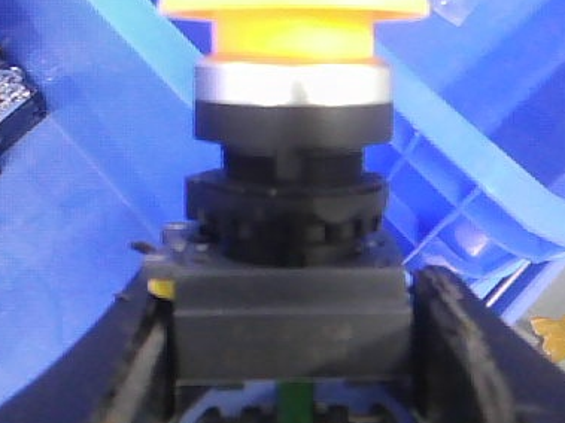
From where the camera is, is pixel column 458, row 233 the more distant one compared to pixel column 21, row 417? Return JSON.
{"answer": true}

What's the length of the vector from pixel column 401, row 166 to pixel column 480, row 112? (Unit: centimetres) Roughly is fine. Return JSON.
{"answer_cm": 19}

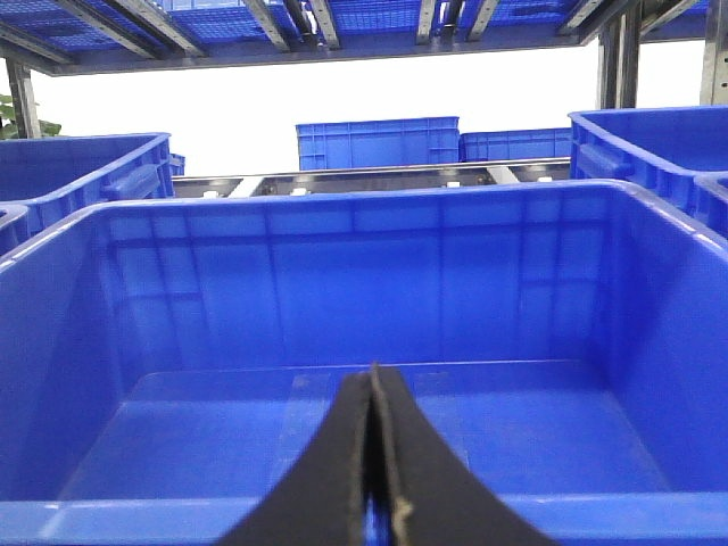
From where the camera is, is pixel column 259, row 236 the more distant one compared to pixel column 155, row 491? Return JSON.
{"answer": true}

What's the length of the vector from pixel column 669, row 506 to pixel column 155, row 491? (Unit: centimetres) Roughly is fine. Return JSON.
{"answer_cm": 33}

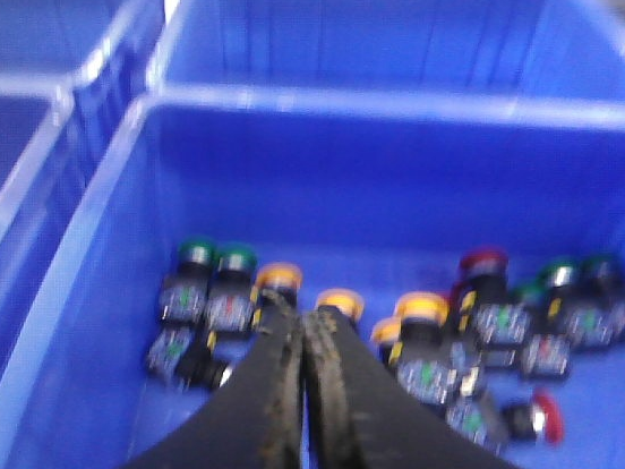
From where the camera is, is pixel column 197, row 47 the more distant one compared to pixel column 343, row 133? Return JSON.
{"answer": true}

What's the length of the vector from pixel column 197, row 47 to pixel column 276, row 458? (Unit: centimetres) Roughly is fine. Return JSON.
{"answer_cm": 54}

